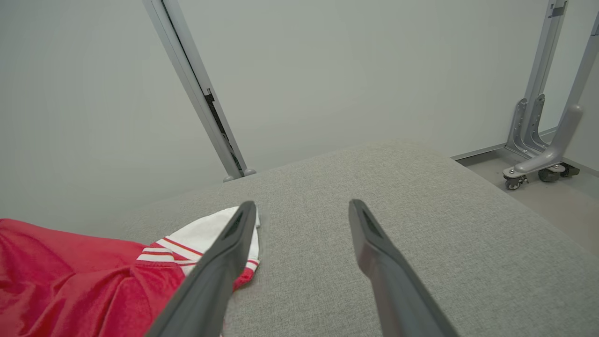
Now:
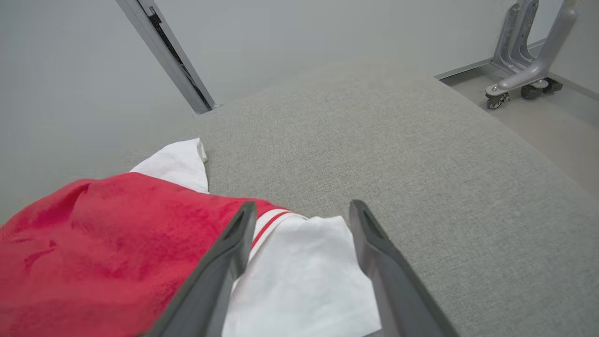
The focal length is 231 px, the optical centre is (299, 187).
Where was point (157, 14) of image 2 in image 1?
[212, 94]
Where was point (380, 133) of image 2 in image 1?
[411, 211]
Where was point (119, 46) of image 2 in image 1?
[175, 116]
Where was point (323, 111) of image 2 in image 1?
[354, 186]
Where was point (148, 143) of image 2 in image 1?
[188, 201]
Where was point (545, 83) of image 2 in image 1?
[562, 168]
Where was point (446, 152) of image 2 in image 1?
[478, 234]
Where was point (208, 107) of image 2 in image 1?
[240, 171]
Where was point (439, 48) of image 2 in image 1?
[454, 133]
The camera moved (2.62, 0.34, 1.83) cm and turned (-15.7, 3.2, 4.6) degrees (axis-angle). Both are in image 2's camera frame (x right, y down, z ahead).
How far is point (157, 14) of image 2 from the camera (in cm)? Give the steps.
In image 1: (212, 94)
Lens distortion: too large to triangulate
Depth ≈ 51.4 cm
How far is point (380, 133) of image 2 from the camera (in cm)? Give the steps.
In image 1: (411, 211)
Lens distortion: small
With the camera's turn undone = (411, 211) rotated by (15.7, -3.2, -4.6) degrees = (396, 139)
Disparity in x = 396 - 380 = 16 px
Pixels from centre = 396 - 299 = 97 px
Depth = (focal length · move right - pixels from centre · move ahead) / disparity = (231 · 2.62 - 97 · 1.83) / 16 = (605.22 - 177.51) / 16 = 427.71 / 16 = 26.7 cm
